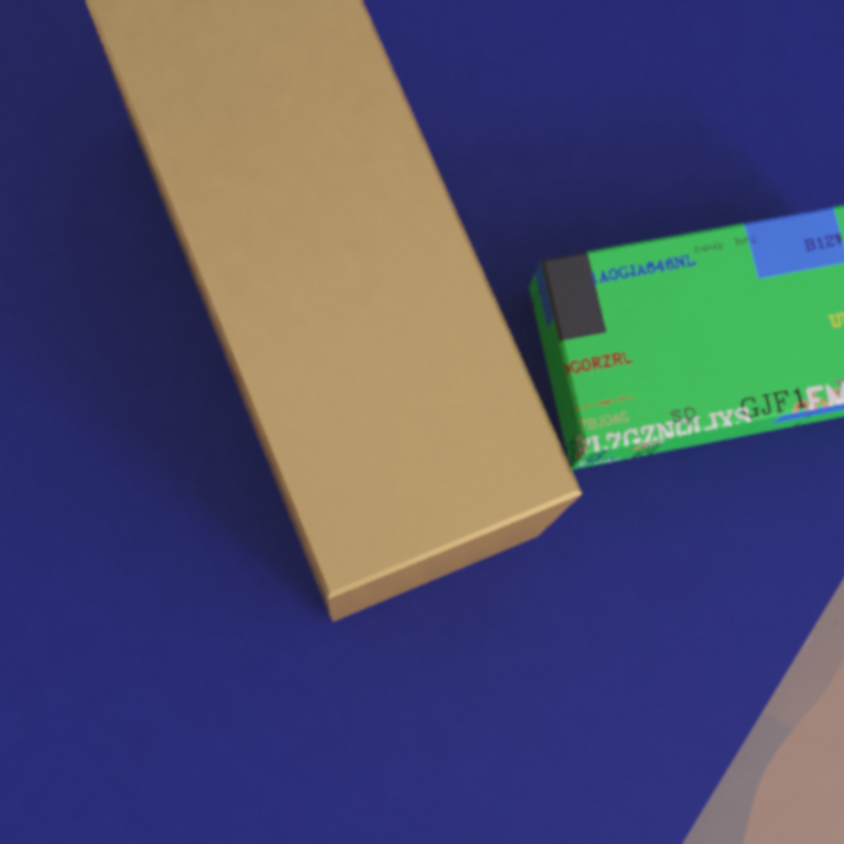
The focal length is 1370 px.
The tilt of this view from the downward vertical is 12 degrees.
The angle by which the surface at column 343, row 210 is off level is 0 degrees.
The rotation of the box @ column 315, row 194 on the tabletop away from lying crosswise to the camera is 67 degrees.
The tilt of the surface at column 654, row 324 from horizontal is 0 degrees.
